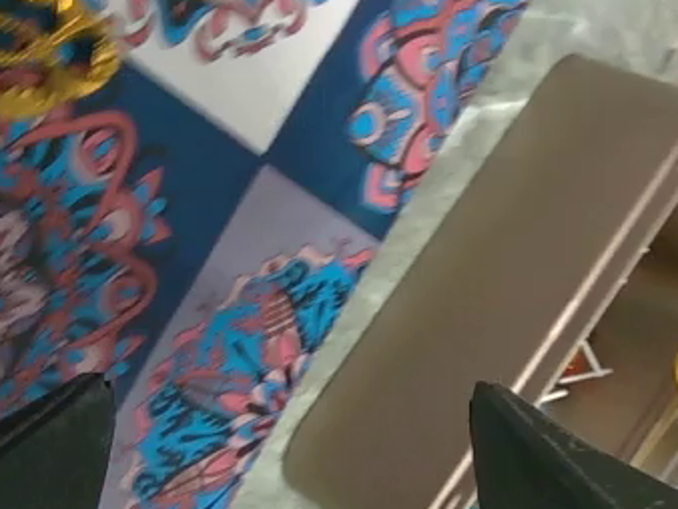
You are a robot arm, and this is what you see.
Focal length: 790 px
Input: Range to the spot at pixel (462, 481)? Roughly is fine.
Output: The depth is 22 centimetres.
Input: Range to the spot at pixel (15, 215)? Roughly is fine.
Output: The depth is 14 centimetres.
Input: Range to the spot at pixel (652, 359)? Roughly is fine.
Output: The depth is 39 centimetres.
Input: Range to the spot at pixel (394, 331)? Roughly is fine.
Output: The depth is 25 centimetres.
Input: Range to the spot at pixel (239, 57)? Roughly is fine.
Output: The depth is 17 centimetres.
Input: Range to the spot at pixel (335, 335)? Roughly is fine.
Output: The depth is 24 centimetres.
